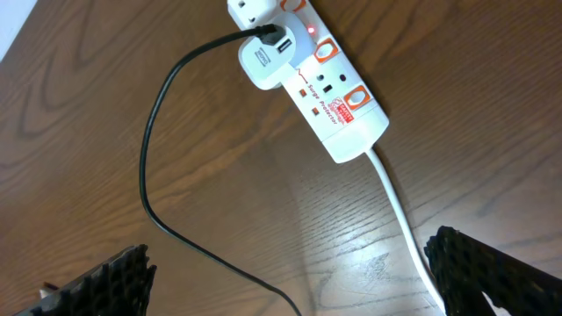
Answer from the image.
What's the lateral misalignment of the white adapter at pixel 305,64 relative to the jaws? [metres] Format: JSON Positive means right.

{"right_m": 0.025}

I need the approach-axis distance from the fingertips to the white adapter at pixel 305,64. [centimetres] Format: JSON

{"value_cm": 21.9}

